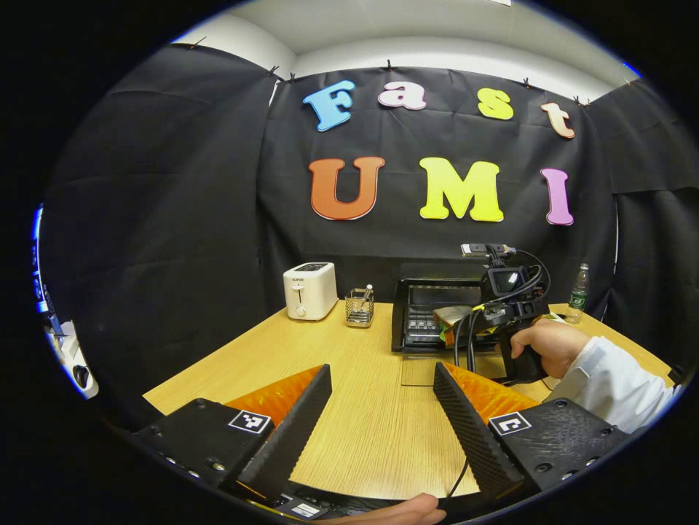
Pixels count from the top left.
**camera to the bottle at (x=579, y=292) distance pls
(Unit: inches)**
Somewhere near 17.2 in.

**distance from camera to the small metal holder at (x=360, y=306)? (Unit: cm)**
The depth is 66.8 cm.

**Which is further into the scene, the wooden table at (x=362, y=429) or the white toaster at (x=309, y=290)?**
I think the white toaster.

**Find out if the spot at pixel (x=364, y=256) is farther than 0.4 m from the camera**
Yes.

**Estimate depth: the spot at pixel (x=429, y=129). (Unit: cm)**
82.3 cm from the camera.

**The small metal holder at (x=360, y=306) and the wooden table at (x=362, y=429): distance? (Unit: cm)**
Estimated: 43.4 cm.

